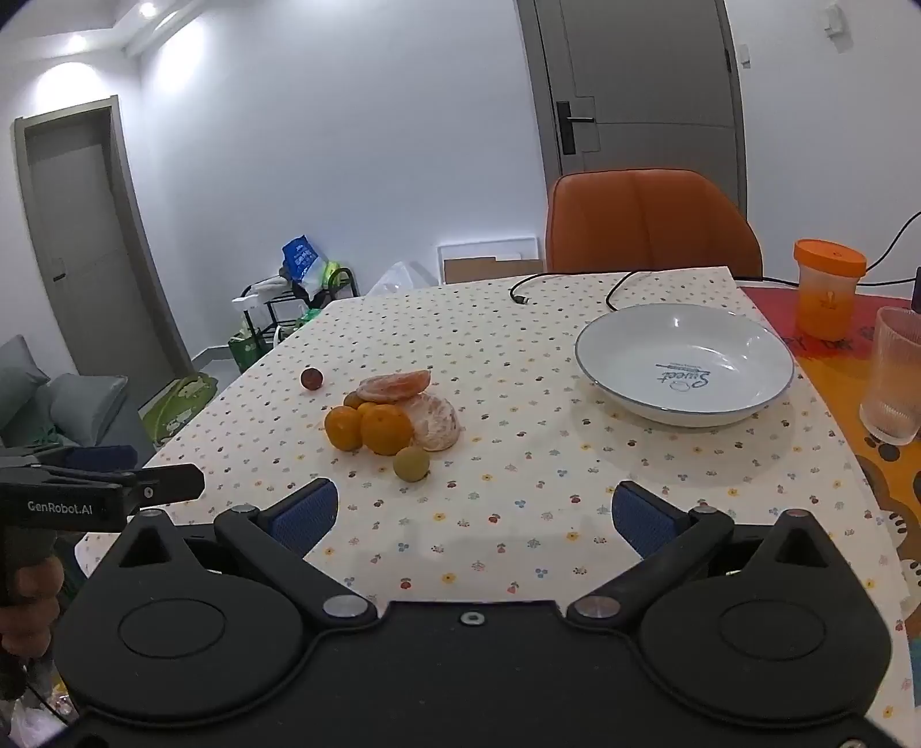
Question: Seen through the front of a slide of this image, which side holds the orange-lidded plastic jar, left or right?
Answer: right

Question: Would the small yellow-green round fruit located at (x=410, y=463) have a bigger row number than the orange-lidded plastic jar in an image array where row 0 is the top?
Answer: yes

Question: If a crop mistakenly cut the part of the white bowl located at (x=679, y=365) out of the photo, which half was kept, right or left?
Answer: left

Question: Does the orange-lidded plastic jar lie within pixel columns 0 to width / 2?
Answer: no

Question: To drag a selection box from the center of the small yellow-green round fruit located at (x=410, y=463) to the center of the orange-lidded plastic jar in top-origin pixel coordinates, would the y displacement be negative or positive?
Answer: negative

